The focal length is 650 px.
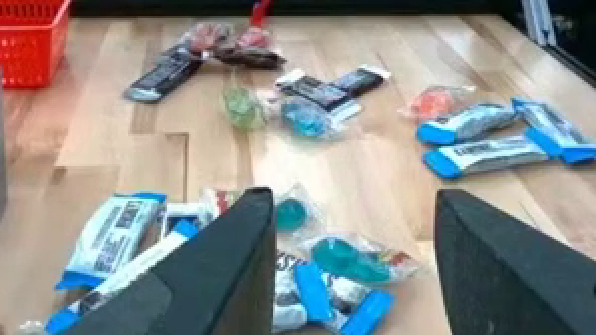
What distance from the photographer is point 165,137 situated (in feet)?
1.560

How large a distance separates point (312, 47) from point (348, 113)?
0.154 m

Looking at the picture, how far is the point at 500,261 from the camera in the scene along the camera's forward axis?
81 millimetres

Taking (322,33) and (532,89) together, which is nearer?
(532,89)

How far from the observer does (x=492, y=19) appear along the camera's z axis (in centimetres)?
74.5

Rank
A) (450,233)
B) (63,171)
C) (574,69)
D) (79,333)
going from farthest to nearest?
(574,69) > (63,171) > (450,233) > (79,333)

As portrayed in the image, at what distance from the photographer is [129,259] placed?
1.099ft

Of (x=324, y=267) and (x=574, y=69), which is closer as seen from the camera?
(x=324, y=267)

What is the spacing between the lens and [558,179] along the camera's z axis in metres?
0.440

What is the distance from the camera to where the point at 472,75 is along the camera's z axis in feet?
1.956

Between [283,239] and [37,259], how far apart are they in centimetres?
13.3

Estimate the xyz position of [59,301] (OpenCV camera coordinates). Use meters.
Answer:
(-0.117, 0.065, 0.326)

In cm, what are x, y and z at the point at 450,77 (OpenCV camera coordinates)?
(13.9, -8.3, 58.9)

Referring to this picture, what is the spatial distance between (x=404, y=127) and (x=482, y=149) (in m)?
0.069

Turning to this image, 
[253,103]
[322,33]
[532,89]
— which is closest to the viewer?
[253,103]

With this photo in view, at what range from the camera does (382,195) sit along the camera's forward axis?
0.419 metres

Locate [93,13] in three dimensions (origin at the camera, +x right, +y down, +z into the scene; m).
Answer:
(-0.225, -0.171, 0.703)

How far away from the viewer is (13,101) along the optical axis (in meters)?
0.516

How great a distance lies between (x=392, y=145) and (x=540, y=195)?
108 millimetres

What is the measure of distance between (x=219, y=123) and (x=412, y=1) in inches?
13.94

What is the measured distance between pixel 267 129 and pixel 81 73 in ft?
0.633

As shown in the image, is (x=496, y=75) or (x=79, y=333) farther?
(x=496, y=75)

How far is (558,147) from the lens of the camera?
461mm
